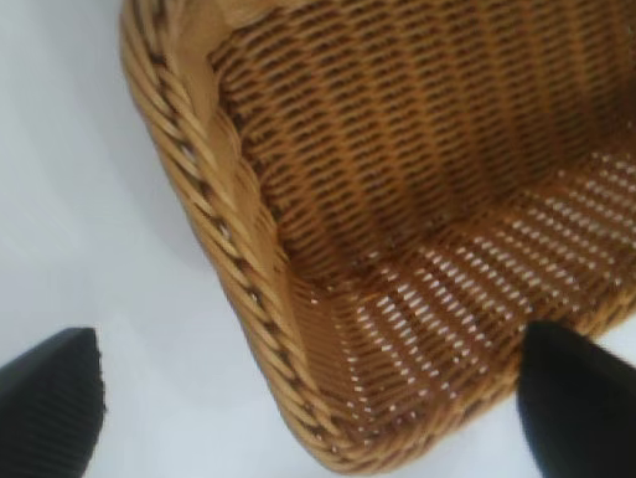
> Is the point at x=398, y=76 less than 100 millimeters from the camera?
no
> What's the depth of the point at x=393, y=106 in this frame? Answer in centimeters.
28.2 centimeters
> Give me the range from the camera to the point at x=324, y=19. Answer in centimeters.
26.1 centimeters
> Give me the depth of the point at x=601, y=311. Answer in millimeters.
251 millimeters
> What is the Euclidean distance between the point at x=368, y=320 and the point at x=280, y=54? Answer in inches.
4.7 inches
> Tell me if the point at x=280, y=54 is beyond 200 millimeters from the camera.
yes
